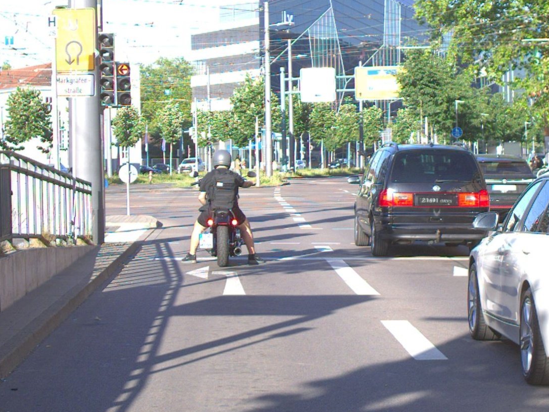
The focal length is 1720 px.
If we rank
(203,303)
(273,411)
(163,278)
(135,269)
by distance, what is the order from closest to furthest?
(273,411) < (203,303) < (163,278) < (135,269)

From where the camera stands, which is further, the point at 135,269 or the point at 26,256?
the point at 135,269

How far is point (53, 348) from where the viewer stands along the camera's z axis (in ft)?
45.0

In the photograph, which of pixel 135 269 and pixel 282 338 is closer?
pixel 282 338

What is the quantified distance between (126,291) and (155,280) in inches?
69.2

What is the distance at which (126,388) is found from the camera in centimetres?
1153

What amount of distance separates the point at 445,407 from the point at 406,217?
14544 millimetres

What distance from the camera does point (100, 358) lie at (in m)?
13.2

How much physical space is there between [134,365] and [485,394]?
295 cm

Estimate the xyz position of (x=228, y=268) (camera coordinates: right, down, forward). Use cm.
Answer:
(-63, 85, 2361)

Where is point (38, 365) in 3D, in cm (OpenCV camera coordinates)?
(-174, 117, 1271)

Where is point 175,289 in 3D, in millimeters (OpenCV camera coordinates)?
(-1151, 958, 19952)

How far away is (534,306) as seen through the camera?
11790mm

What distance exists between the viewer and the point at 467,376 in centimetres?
1221

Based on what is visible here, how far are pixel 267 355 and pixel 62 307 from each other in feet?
11.1

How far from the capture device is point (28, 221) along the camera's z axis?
17382mm

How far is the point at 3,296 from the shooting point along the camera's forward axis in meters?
14.5

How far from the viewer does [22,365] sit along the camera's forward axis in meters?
12.1

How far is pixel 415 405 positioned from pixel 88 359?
10.7 ft

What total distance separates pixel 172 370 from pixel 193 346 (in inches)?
61.1

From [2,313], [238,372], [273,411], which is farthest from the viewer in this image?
[2,313]

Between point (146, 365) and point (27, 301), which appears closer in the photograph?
point (146, 365)

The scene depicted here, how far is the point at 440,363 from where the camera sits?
1295cm
